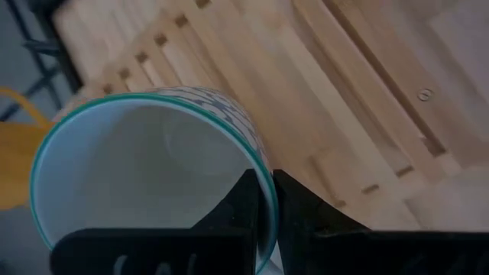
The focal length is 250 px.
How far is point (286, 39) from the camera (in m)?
0.201
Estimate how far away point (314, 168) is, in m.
0.197
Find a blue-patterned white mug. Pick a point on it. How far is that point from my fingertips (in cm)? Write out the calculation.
Where the fingertips would meet: pixel (269, 183), depth: about 11.0 cm
Blue-patterned white mug: pixel (147, 155), depth: about 12.2 cm
Forward = object depth - fingertip depth = 12.2 - 11.0 = 1.2 cm
Right of the fingertips: about -5.9 cm
Down from the fingertips: about -1.1 cm
Total distance = sqrt(forward^2 + right^2 + down^2) = sqrt(1.2^2 + (-5.9)^2 + (-1.1)^2) = 6.1 cm
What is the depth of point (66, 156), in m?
0.084
